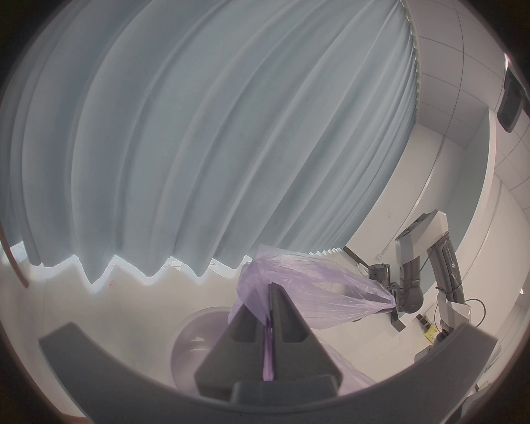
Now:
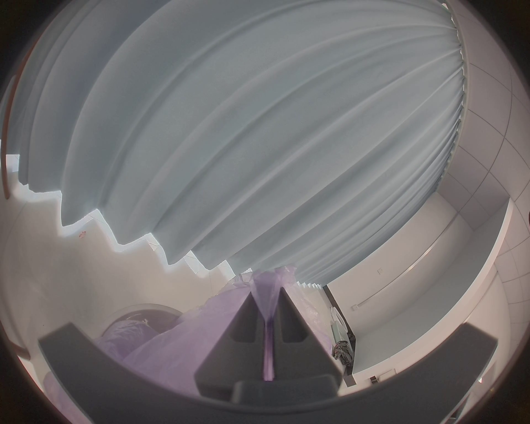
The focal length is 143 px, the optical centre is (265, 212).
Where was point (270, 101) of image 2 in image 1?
[232, 99]
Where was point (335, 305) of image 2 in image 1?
[360, 261]
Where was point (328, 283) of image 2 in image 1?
[346, 244]
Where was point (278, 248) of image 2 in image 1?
[288, 226]
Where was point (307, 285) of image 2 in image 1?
[327, 251]
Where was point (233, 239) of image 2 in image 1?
[246, 232]
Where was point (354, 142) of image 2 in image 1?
[320, 106]
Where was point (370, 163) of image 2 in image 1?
[342, 119]
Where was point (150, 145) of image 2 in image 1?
[144, 178]
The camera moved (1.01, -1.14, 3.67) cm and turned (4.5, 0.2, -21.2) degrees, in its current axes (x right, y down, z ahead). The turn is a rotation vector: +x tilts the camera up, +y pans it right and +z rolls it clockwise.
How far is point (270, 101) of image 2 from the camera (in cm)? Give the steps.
Same point in image 1: (232, 99)
Lens distortion: too large to triangulate
Depth: about 30.5 cm
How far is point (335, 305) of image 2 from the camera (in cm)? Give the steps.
Same point in image 1: (360, 261)
Lens distortion: too large to triangulate
Depth: about 181.1 cm
